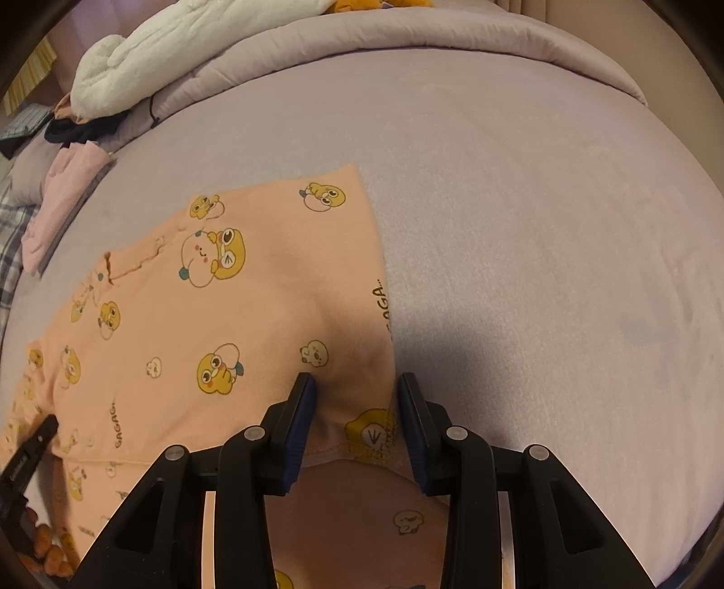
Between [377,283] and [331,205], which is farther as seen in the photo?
[331,205]

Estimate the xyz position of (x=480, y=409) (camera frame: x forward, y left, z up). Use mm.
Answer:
(102, -49, -40)

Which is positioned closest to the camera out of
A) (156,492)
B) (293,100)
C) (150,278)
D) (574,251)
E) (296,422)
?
(156,492)

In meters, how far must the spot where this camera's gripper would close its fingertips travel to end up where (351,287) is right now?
0.05

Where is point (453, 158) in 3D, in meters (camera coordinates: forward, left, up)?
(0.165, -0.064, 0.107)

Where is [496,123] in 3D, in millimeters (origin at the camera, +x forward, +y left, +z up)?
(183, -119, 166)

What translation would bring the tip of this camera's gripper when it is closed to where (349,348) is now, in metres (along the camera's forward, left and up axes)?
(-0.011, 0.006, 0.022)

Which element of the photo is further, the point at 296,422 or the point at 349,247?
the point at 349,247

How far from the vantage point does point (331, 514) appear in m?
0.09

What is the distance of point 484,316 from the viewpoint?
0.12 meters

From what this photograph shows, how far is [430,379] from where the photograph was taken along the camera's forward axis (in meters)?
0.11

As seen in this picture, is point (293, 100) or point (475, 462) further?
point (293, 100)

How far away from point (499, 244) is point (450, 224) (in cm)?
2.9

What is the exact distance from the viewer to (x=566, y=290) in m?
0.12

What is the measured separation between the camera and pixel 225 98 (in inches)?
11.81

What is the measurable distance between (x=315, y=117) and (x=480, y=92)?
0.594ft

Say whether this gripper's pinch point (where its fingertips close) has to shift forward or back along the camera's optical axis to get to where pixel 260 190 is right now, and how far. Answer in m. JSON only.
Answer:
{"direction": "forward", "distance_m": 0.040}

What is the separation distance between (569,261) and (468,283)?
0.218 feet

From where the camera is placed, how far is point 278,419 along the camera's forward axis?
0.09 m

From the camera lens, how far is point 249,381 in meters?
0.12

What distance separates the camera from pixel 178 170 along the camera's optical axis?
0.22 metres

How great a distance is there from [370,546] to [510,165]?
0.770 feet

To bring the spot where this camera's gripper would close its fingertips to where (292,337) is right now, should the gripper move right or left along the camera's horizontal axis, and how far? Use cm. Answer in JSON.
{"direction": "left", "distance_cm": 3.2}

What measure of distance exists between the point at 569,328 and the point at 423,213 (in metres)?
0.10

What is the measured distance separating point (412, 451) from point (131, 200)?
35.5cm

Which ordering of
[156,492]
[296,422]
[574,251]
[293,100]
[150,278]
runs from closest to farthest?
[156,492]
[296,422]
[574,251]
[150,278]
[293,100]

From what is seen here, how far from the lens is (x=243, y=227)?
15.6 cm
